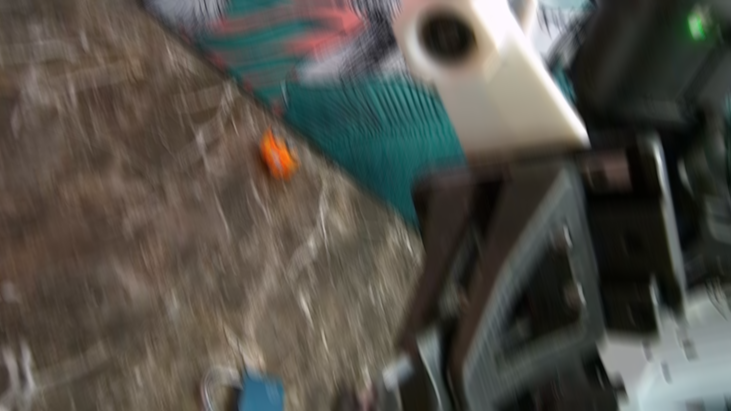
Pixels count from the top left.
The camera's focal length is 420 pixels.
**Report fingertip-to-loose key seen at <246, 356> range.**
27.9 centimeters

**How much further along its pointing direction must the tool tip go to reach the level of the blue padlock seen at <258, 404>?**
14.1 centimeters

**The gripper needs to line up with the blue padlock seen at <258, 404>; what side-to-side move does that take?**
7.6 centimeters left

